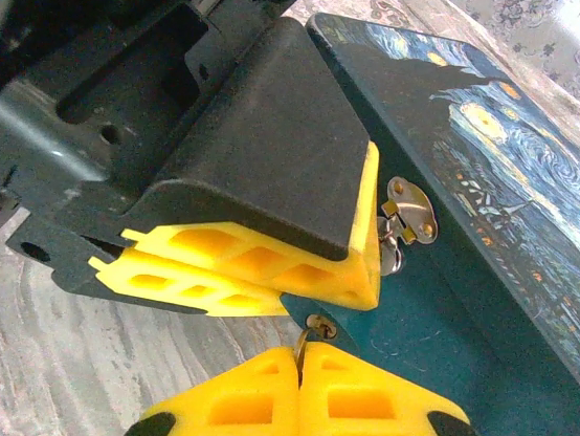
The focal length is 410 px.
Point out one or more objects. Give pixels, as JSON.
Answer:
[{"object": "small brass-coloured key", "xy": [300, 348]}]

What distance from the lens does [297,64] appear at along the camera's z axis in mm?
85

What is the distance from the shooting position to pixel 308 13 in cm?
33.8

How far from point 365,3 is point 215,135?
1.271ft

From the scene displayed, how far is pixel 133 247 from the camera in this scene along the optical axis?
71 mm

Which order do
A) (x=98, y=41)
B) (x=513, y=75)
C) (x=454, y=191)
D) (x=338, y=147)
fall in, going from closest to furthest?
(x=98, y=41) → (x=338, y=147) → (x=454, y=191) → (x=513, y=75)

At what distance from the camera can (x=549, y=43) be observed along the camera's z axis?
1.463 feet

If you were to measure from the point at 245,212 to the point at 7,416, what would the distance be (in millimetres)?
120

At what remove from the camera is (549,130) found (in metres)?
0.186

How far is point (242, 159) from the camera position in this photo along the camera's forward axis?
63 millimetres

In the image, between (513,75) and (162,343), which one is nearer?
(162,343)

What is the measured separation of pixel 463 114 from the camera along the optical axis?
0.149 metres

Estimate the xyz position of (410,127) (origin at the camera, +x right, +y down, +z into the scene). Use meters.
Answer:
(0.037, -0.028, 0.123)

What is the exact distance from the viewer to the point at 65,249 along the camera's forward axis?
0.259 feet

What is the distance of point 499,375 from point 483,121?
0.319 feet

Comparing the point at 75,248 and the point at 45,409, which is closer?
the point at 75,248

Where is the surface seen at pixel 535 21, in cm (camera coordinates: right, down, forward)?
(27.4, -22.0, 44.6)

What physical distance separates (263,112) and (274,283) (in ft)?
0.121
